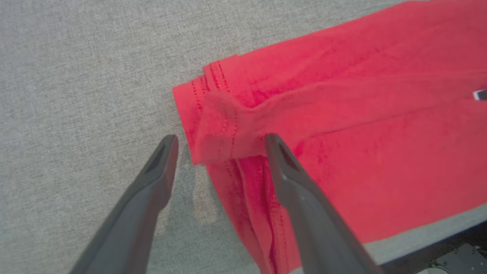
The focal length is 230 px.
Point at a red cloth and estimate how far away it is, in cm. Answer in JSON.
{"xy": [366, 107], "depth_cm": 12.4}
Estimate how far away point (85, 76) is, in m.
0.142
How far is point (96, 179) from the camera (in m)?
0.135
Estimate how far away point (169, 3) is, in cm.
14.9
